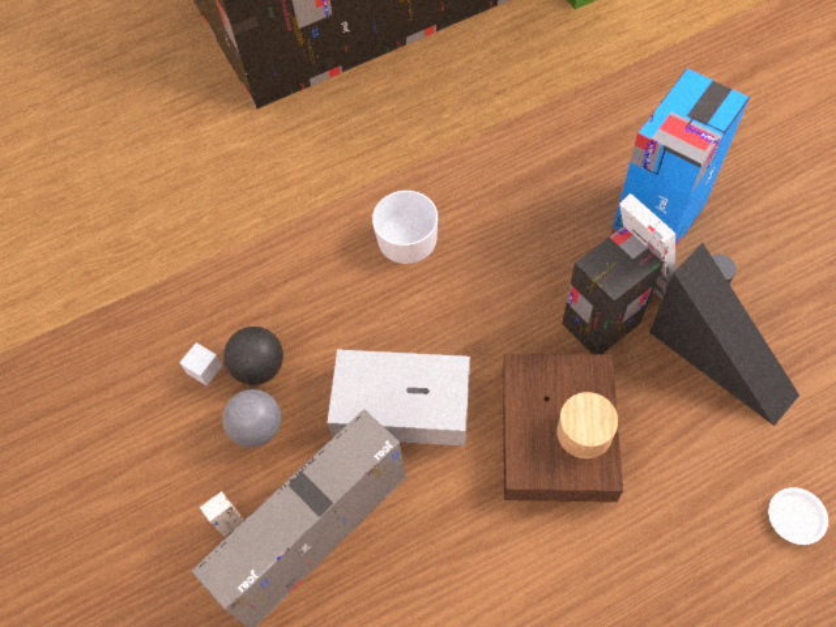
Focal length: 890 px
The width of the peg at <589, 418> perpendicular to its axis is 0.05 m.
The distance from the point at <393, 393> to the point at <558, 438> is 0.15 m.
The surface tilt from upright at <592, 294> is 0°.
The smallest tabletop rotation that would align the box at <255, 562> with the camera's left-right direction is 45°.
